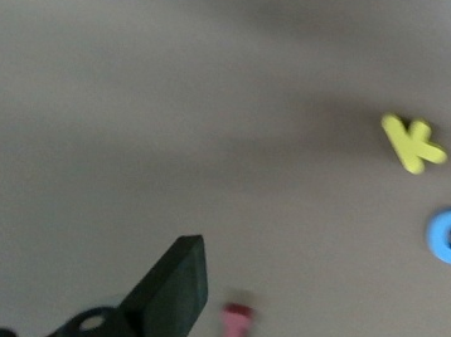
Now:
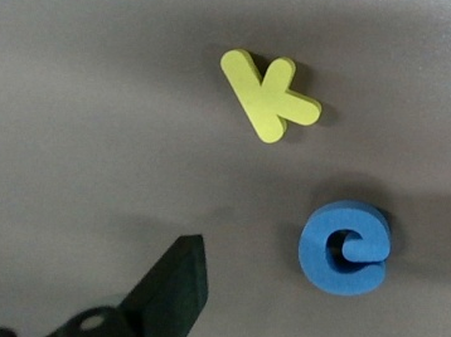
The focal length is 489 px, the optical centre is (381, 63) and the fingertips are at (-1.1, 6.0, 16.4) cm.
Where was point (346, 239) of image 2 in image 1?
out of view
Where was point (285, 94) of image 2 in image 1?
[423, 144]
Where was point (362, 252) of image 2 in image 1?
out of view
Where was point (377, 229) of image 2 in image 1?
out of view
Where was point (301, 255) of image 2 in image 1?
[430, 240]
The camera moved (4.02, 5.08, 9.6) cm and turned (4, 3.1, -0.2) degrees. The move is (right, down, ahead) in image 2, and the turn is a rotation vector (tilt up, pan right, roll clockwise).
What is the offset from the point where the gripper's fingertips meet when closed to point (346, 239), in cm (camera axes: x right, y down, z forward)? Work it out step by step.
Same point in image 1: out of view, so can't triangulate
Depth by eye ≈ 16.6 cm
Right of the camera = (x - centre x) * depth / focal length = (346 - 381) * 16.6 / 489 = -1.2 cm
Down from the camera = (y - centre y) * depth / focal length = (239 - 63) * 16.6 / 489 = 6.0 cm
Offset = (right, down, depth) - fingertips = (-1.2, 6.0, 16.6) - (-1.1, 6.0, 16.4) = (-0.1, 0.0, 0.2) cm
Between the fingers? yes
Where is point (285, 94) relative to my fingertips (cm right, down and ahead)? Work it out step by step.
Same point in image 1: (423, 144)
Lens distortion: small
Without the rotation = (423, 144) rotated by (-4, -3.1, 0.2) degrees = (396, 179)
Parallax in x = 396 - 285 = 111 px
Pixels from centre = 396 - 381 = 15 px
Depth = (focal length * move right - pixels from centre * move ahead) / parallax = (489 * 4.02 - 15 * 9.6) / 111 = (1965.78 - 144) / 111 = 1821.78 / 111 = 16.4 cm
Right of the camera = (x - centre x) * depth / focal length = (285 - 381) * 16.4 / 489 = -3.2 cm
Down from the camera = (y - centre y) * depth / focal length = (94 - 63) * 16.4 / 489 = 1.0 cm
Offset = (right, down, depth) - fingertips = (-3.2, 1.0, 16.4) - (-1.1, 6.0, 16.4) = (-2.1, -5.0, 0.0) cm
Between the fingers? no
